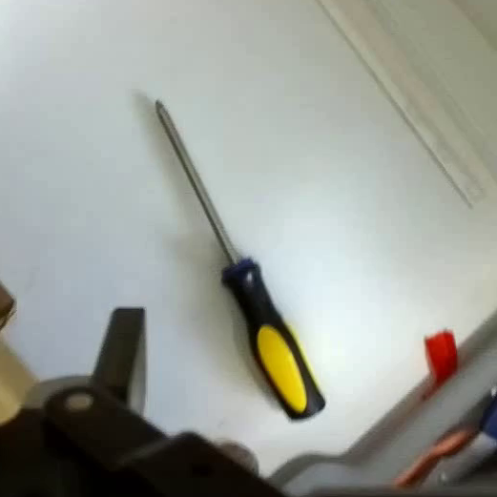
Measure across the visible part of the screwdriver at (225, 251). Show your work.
Real span ≈ 19.2 cm
Endpoints: (156, 112), (308, 416)
Span in pixels = √((308 - 156)² + (416 - 112)²) = 340 px
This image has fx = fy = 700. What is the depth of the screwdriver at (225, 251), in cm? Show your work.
Distance from the camera = focal length × real span / span in pixels = 700 × 19.2 / 340 = 39.5 cm
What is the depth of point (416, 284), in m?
0.388
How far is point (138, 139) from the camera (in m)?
0.401
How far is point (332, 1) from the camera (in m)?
0.379
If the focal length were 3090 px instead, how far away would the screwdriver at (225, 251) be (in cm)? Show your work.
Distance from the camera = focal length × real span / span in pixels = 3090 × 19.2 / 340 = 174.5 cm
